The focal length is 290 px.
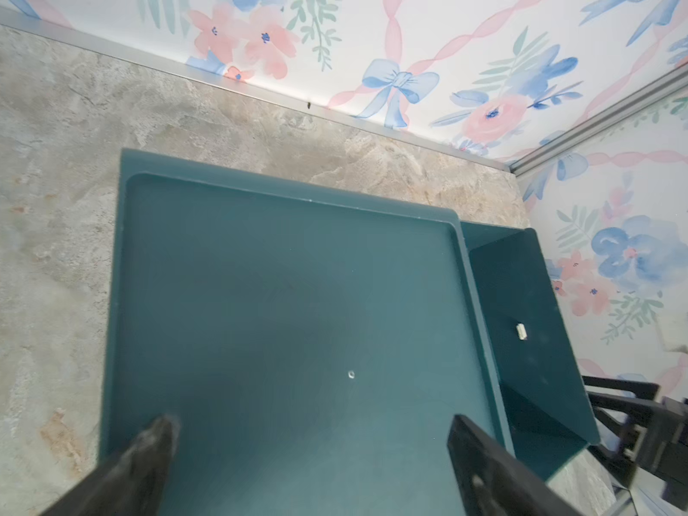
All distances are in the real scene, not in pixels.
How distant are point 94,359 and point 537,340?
410 mm

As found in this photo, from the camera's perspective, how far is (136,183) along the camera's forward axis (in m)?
0.103

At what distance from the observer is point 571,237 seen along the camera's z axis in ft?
2.475

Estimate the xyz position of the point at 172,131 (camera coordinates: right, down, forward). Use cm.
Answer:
(-21.1, -14.5, 33.3)

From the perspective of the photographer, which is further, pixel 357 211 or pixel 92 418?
pixel 92 418

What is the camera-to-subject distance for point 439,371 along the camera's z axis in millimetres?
165

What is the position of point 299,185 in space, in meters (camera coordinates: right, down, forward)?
(-0.023, -0.034, 0.144)

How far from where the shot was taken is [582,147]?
745 mm

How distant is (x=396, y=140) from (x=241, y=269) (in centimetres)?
52.2

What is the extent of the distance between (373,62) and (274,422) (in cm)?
49.6

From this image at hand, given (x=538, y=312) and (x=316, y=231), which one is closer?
(x=316, y=231)

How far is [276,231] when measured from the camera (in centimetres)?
13.2

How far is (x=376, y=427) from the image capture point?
13.3 centimetres

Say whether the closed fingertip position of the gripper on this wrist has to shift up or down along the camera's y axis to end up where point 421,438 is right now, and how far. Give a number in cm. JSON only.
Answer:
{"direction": "down", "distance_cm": 3.1}

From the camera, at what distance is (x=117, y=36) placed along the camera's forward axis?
13.08 inches

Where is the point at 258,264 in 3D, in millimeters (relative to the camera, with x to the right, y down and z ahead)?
(-38, 3, 123)

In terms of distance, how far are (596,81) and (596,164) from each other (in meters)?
0.186

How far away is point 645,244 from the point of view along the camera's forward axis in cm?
65.8

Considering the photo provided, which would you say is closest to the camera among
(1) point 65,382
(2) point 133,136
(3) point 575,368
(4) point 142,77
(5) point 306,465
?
(5) point 306,465

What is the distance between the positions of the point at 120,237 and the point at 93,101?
321mm

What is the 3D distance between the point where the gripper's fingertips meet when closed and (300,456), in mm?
28

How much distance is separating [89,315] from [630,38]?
0.846m

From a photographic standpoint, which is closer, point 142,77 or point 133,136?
point 133,136

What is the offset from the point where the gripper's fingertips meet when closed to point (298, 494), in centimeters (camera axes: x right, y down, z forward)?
(-0.7, 3.2, 1.3)

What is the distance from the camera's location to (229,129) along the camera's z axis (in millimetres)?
377

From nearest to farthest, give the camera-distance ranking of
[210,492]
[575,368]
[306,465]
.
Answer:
1. [210,492]
2. [306,465]
3. [575,368]

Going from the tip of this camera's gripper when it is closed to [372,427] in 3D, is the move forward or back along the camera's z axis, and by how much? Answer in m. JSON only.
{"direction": "forward", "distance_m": 0.039}
